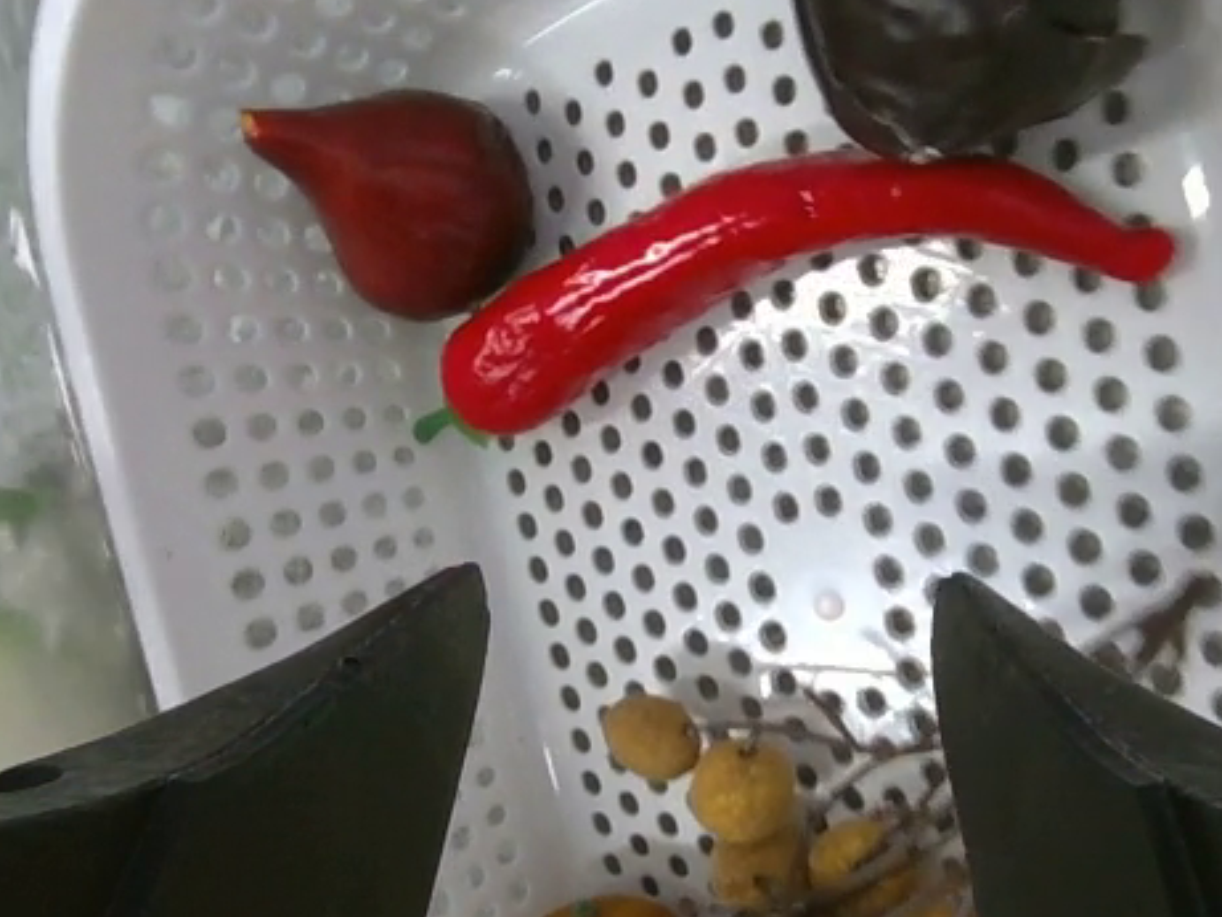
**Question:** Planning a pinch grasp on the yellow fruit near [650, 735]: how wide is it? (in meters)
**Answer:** 0.022

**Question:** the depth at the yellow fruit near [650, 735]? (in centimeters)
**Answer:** 23.8

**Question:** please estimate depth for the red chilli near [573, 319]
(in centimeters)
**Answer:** 22.4

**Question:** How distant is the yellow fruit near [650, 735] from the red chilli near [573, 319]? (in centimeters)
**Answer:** 9.5

